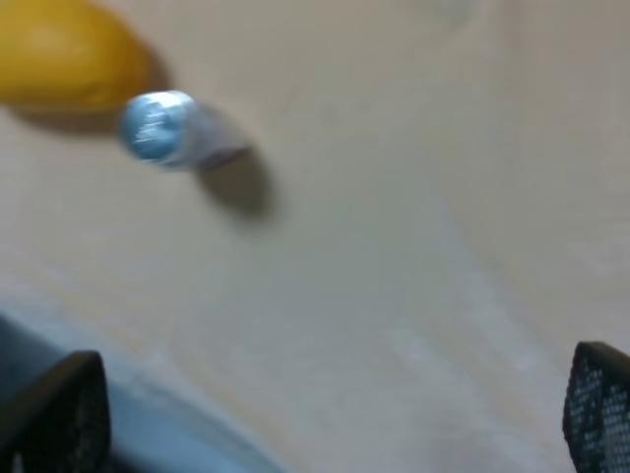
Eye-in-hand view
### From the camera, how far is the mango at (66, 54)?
29.5 cm.

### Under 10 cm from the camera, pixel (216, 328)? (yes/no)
No.

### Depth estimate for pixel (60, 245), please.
36.8 cm.

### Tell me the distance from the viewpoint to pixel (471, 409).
34.4 cm.

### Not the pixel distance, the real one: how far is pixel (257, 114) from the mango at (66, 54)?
10.1 cm.

